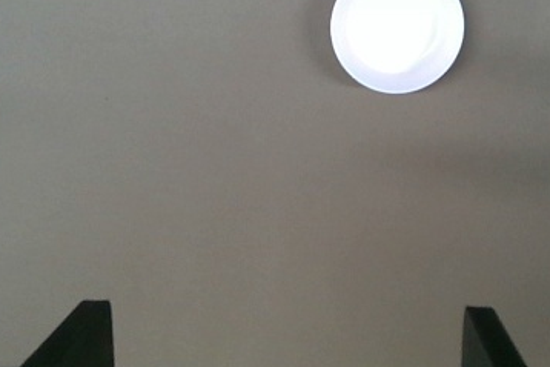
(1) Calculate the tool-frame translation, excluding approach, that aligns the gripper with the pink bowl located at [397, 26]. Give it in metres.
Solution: You'd move 0.08 m to the right and 0.11 m up.
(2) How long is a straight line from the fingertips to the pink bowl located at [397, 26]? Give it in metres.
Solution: I estimate 0.45 m.
